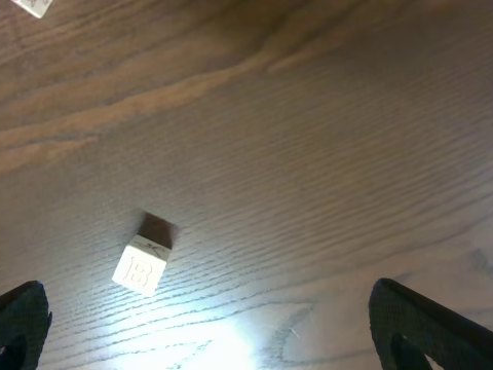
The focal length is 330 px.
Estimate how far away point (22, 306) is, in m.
0.085
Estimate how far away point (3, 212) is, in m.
0.263
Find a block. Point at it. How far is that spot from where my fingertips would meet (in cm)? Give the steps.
Where the fingertips would meet: at (202, 306), depth ≈ 9.5 cm
Block: at (141, 266), depth ≈ 23.1 cm
Ahead = object depth − fingertip depth = 23.1 − 9.5 = 13.6 cm
Right of the fingertips ≈ -4.3 cm
Down from the fingertips ≈ 2.3 cm
Straight-line distance = √(ahead² + right² + down²) = √(13.6² + (-4.3)² + 2.3²) = 14.4 cm
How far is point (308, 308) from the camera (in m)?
0.261
